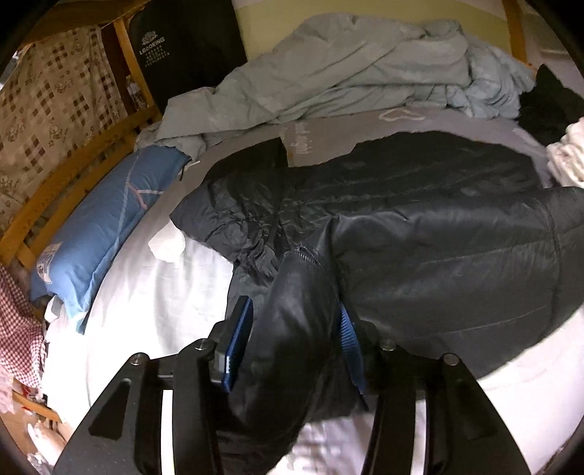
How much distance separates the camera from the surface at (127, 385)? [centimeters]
Roughly 5.3 centimeters.
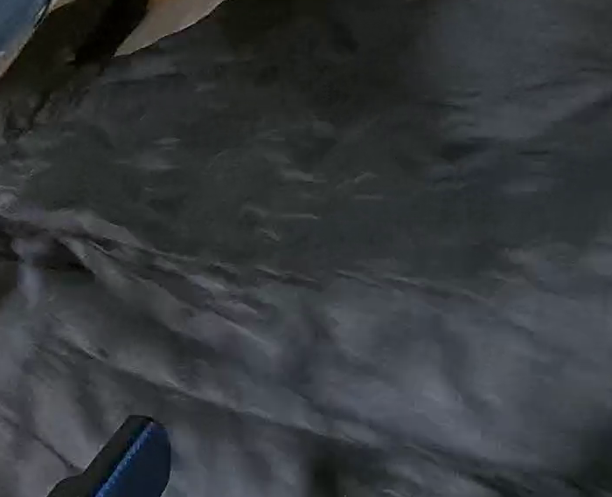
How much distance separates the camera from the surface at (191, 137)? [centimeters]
Roughly 31.3 centimeters.
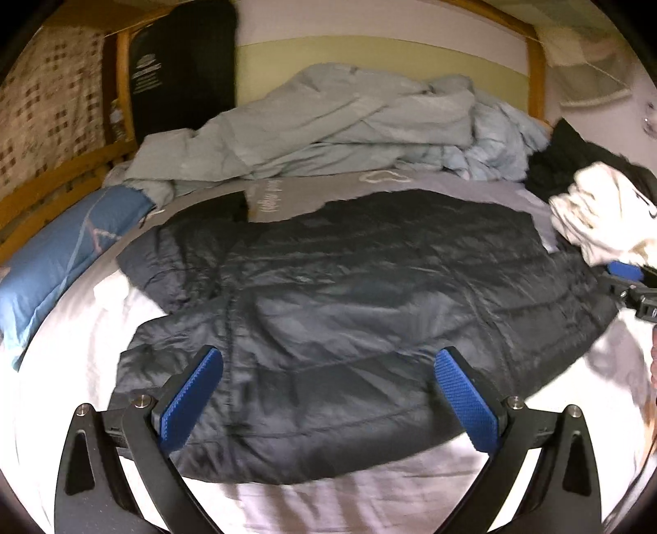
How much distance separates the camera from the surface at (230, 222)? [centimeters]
Roughly 35.7 centimeters.
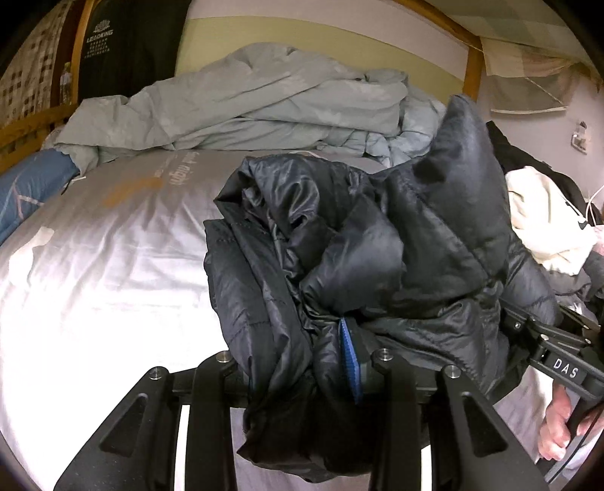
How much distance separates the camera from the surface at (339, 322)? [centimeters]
Roughly 10.5 centimeters.
